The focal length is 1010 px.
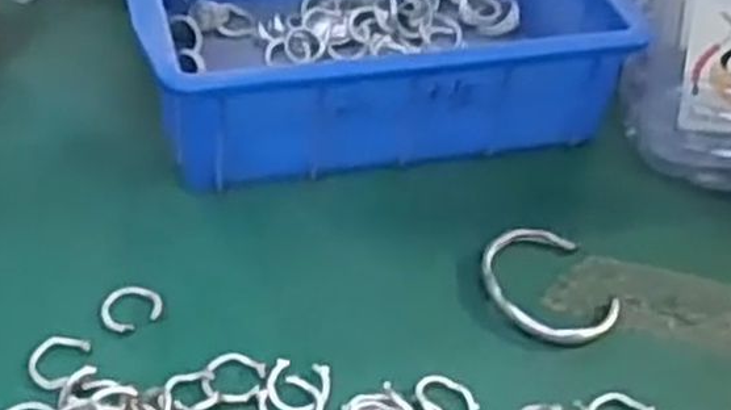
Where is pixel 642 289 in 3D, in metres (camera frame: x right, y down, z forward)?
(0.125, 0.039, 0.470)

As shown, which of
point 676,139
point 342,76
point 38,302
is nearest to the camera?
point 38,302

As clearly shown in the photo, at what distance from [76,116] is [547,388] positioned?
0.274 metres

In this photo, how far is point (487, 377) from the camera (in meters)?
0.426

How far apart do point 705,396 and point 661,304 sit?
2.03 inches

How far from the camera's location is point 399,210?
49.8 cm

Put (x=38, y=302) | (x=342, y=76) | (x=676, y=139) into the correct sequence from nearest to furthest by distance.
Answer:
1. (x=38, y=302)
2. (x=342, y=76)
3. (x=676, y=139)

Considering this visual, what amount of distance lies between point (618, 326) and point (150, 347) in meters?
0.203

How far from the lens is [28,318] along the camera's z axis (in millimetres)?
417

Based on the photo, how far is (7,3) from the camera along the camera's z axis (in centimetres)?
58.6

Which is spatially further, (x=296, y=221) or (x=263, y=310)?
(x=296, y=221)

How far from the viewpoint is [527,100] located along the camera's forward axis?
0.506m

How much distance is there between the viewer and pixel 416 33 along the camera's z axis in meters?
0.586

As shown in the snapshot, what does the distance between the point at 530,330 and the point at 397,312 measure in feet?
0.189

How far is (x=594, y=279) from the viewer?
47.3cm

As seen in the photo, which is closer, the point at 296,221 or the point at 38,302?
the point at 38,302

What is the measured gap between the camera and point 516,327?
1.470 feet

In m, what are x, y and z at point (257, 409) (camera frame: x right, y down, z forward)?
(-0.043, 0.081, 0.397)

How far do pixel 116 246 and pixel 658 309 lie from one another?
245 mm

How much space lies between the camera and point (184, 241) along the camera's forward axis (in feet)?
1.521

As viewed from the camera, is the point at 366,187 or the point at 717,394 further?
the point at 366,187

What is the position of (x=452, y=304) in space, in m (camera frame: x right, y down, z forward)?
(0.039, 0.044, 0.455)

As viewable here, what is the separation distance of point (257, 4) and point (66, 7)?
0.368 ft
